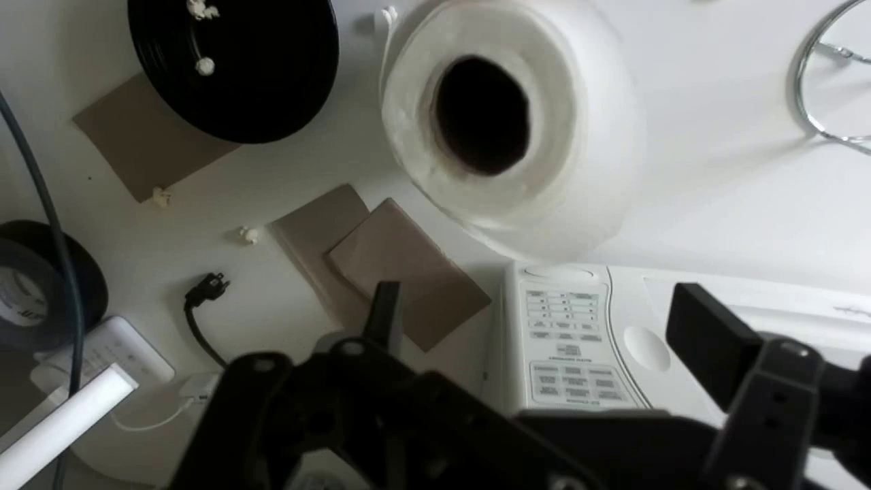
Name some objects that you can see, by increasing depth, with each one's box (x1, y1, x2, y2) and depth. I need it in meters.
- white microwave: [483, 263, 871, 490], 0.384 m
- white plastic bar: [0, 364, 138, 490], 0.458 m
- black plate: [128, 0, 339, 144], 0.474 m
- brown paper napkin: [73, 74, 240, 202], 0.523 m
- brown paper napkin: [272, 184, 370, 334], 0.544 m
- brown paper napkin: [329, 199, 491, 352], 0.557 m
- black power plug: [184, 273, 230, 368], 0.569 m
- black tape roll: [0, 220, 108, 352], 0.594 m
- white power strip: [31, 316, 175, 393], 0.622 m
- white power adapter: [179, 373, 220, 405], 0.628 m

